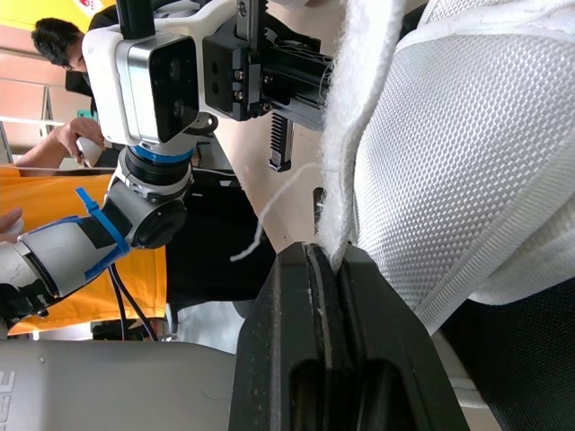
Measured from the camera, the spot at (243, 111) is 182 mm away.
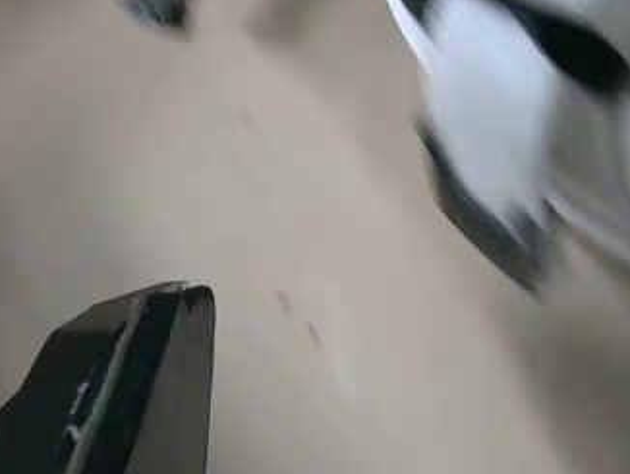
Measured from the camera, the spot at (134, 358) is 72 mm away.
